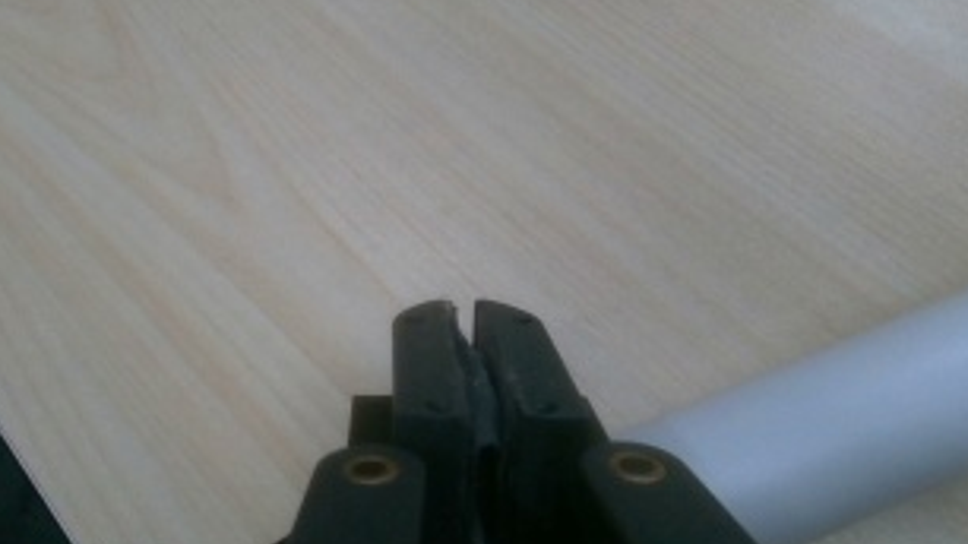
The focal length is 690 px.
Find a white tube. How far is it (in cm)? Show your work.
Position in the image: (824, 441)
Endpoints: (843, 342), (905, 494)
Apparent span = √((905 − 843)² + (494 − 342)²) = 164 px
Real span ≈ 2.6 cm
Depth = focal length × real span / apparent span = 690 × 2.6 / 164 = 10.9 cm
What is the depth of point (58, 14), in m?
0.172
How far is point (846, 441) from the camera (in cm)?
10.8
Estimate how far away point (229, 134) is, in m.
0.154
